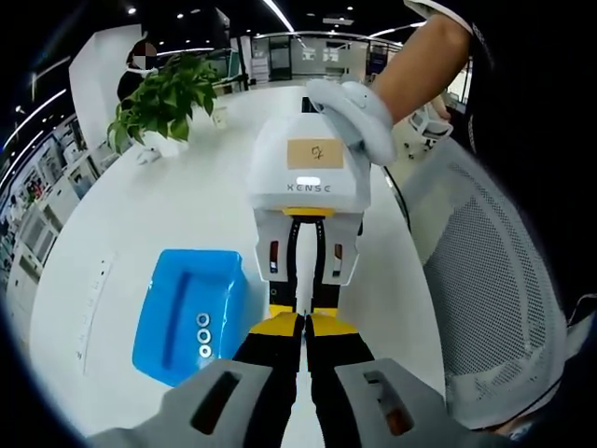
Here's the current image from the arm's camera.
How far is the blue container at (193,282) to the tan label at (308,153)?
250 millimeters

Which would the camera see as farther away: the blue container at (193,282) or the tan label at (308,153)?
the blue container

Measure the tan label at (308,153) for me, longest side.
26 millimeters

